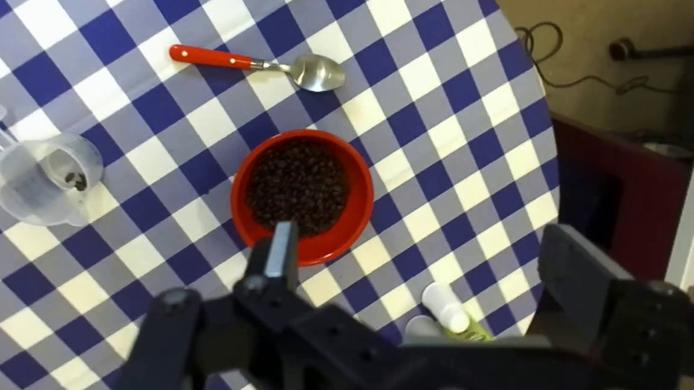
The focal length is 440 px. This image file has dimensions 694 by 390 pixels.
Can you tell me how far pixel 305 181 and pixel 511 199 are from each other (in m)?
0.29

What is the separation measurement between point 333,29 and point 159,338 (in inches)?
18.33

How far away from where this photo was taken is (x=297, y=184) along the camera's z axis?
1.703ft

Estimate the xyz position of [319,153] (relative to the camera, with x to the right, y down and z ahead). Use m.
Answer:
(-0.033, -0.049, 0.518)

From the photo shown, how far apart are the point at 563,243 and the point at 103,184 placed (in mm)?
495

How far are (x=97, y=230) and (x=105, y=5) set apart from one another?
248mm

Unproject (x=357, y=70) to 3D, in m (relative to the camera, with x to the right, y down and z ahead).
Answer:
(0.012, -0.147, 0.523)

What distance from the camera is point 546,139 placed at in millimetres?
605

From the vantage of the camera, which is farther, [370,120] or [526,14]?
[526,14]

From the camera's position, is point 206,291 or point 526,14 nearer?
point 206,291

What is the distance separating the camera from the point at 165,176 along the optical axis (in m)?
0.51

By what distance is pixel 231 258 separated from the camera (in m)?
0.56

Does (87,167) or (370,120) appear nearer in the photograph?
(87,167)

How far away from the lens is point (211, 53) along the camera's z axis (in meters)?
0.47

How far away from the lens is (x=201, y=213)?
53.1cm

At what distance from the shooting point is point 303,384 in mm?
99

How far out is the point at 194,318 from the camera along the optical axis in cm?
10.1

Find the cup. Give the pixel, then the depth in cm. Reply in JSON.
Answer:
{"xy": [37, 179], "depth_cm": 47.6}
